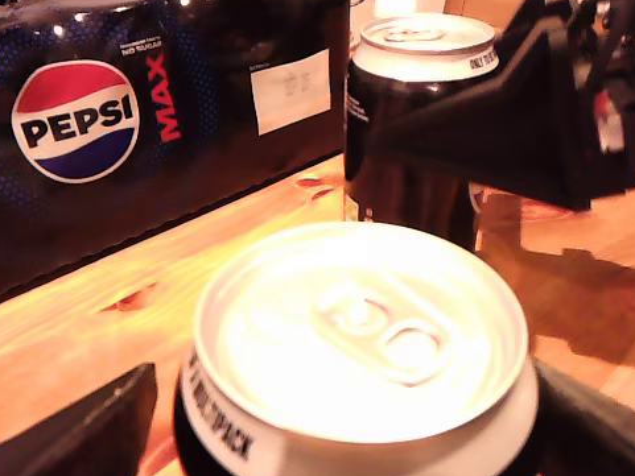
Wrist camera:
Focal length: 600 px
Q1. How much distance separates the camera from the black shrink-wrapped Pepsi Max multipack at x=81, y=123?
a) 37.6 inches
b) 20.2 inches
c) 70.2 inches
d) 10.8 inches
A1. d) 10.8 inches

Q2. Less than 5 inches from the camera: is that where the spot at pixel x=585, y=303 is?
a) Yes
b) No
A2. b) No

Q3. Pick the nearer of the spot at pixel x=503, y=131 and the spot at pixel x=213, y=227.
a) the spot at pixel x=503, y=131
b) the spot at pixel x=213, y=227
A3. a) the spot at pixel x=503, y=131

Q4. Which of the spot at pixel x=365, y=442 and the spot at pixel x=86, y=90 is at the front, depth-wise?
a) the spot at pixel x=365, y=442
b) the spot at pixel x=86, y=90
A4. a) the spot at pixel x=365, y=442

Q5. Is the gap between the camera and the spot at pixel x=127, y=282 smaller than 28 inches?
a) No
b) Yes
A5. b) Yes

